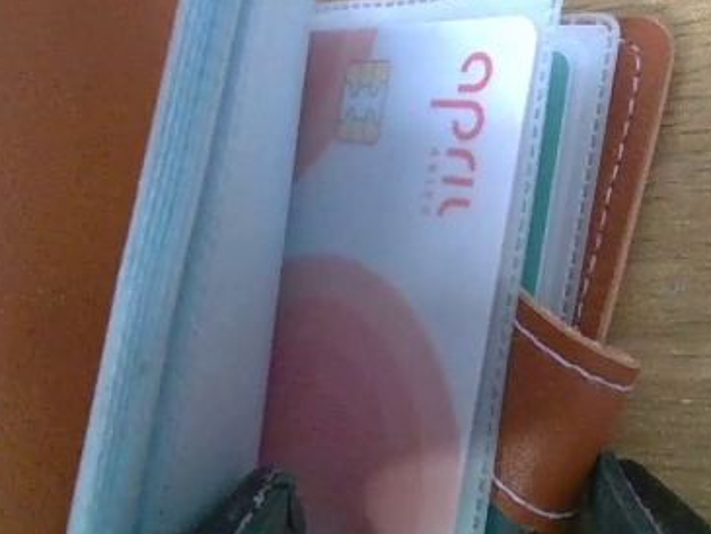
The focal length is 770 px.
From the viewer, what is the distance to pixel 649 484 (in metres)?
0.081

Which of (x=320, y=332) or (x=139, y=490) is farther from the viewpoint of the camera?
(x=320, y=332)

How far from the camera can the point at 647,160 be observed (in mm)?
93

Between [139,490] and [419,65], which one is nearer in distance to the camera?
[139,490]

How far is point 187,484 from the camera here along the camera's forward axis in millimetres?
81

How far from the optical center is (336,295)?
102 mm

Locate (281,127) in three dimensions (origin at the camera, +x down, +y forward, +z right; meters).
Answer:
(-0.018, 0.097, -0.009)

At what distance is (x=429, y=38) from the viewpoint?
0.099m

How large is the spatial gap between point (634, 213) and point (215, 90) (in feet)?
0.173

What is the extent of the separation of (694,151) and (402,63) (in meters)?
0.039

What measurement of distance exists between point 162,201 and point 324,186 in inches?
1.30

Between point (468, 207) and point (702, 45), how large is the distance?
3.6cm

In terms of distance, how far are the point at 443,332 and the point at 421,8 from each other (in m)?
0.044

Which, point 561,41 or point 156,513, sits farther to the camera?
point 561,41

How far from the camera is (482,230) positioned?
0.092 meters

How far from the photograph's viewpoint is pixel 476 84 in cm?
9.4

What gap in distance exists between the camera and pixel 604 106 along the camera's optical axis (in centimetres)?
9.4

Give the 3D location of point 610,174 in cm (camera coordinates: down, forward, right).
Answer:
(-1.2, 9.4, 3.3)

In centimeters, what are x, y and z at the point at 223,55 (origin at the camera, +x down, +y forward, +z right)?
(-2.2, 8.0, -1.3)

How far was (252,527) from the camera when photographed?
0.080m
